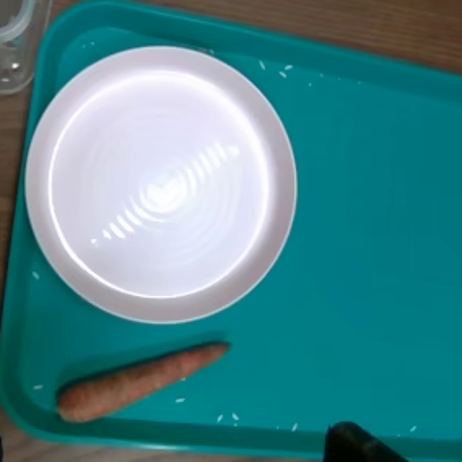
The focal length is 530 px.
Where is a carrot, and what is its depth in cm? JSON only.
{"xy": [95, 397], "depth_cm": 35.6}
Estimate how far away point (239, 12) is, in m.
0.385
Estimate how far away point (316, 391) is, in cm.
41.0
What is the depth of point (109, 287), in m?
0.369
